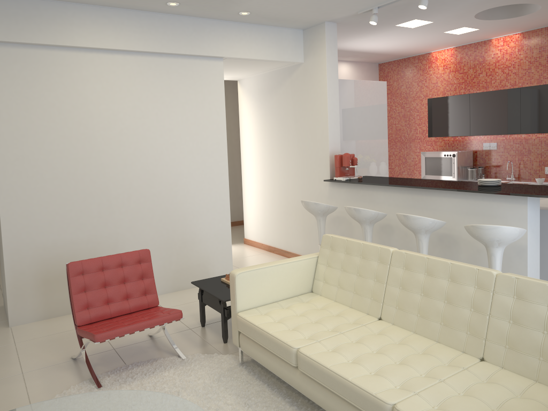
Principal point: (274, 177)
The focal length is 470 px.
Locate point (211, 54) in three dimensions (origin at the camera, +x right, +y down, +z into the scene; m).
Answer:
(-0.75, -1.46, 5.62)

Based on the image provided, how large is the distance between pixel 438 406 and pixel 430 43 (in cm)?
646

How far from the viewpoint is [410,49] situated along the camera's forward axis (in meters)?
8.06

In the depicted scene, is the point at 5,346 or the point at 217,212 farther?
the point at 217,212

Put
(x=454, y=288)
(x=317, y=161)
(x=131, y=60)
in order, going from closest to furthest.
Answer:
(x=454, y=288), (x=131, y=60), (x=317, y=161)

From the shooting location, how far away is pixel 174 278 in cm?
557

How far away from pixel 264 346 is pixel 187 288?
8.63 feet

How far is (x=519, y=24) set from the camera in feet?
21.5

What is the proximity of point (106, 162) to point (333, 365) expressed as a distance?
3449 millimetres

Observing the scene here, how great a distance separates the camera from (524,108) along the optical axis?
6.69 meters

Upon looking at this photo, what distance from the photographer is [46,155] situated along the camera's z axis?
4.78 metres

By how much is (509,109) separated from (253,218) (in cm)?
420

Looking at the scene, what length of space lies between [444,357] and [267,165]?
4.88m

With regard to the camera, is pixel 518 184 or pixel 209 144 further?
pixel 209 144

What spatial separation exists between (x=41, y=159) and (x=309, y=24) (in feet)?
11.7

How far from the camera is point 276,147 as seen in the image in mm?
7072

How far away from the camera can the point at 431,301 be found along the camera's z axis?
3.00 metres

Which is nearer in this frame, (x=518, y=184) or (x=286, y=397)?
(x=286, y=397)

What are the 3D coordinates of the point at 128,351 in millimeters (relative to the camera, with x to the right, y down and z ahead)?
(-1229, 1470, 3994)

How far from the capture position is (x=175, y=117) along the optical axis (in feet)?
18.0

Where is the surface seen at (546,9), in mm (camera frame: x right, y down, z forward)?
(3321, -2048, 5770)

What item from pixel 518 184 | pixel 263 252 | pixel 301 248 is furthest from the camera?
pixel 263 252

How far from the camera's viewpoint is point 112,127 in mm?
5118
